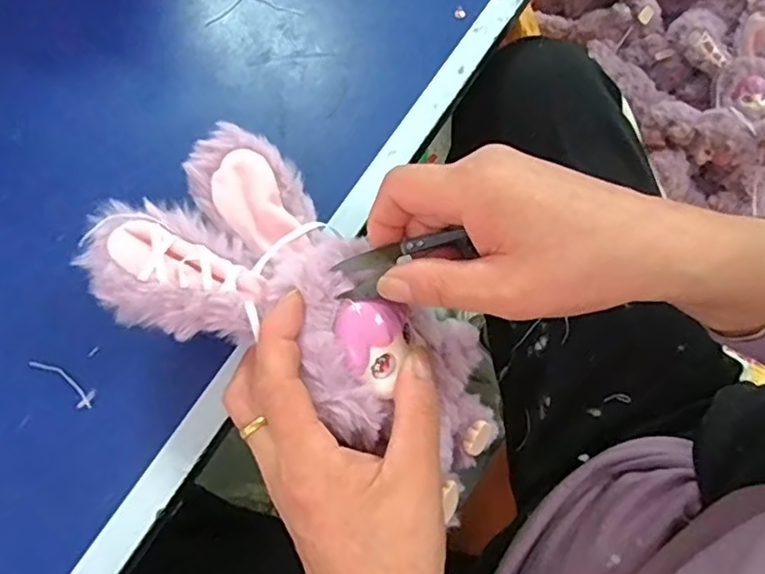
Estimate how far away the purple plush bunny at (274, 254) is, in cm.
31.0
